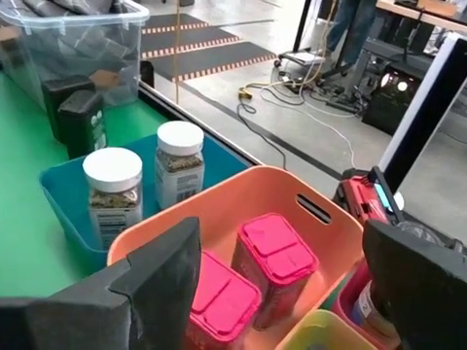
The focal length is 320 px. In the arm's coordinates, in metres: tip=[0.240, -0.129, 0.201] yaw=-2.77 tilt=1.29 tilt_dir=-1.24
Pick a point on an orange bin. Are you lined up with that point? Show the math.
Orange bin: pixel (262, 190)
Spot straight below the gripper: below the image
Error right in the image: about 0.018 m
Error up in the image: about 0.201 m
Image right, in the arm's axes = (cos(yaw), sin(yaw)) = (cos(-2.77), sin(-2.77)) = (-0.932, -0.363)
Image up, in the arm's axes = (-sin(yaw), cos(yaw)) = (0.363, -0.932)
Move = error right * image right + error up * image up = 0.018 * (-0.932, -0.363) + 0.201 * (0.363, -0.932) = (0.056, -0.194) m
Target = tip + move = (0.240, -0.129) + (0.056, -0.194) = (0.296, -0.323) m
Length of the move = sqrt(0.056^2 + (-0.194)^2) = 0.202 m
Lined up (within 0.02 m)? 0.202 >= 0.02, so no
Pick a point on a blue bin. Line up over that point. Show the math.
Blue bin: pixel (63, 194)
Spot straight below the gripper: below the image
Error right in the image: about -0.186 m
Error up in the image: about 0.170 m
Image right, in the arm's axes = (cos(yaw), sin(yaw)) = (cos(-2.77), sin(-2.77)) = (-0.932, -0.363)
Image up, in the arm's axes = (-sin(yaw), cos(yaw)) = (0.363, -0.932)
Move = error right * image right + error up * image up = -0.186 * (-0.932, -0.363) + 0.170 * (0.363, -0.932) = (0.235, -0.091) m
Target = tip + move = (0.240, -0.129) + (0.235, -0.091) = (0.475, -0.220) m
Length of the move = sqrt(0.235^2 + (-0.091)^2) = 0.252 m
Lined up to begin with (within 0.02 m)? 0.252 >= 0.02, so no
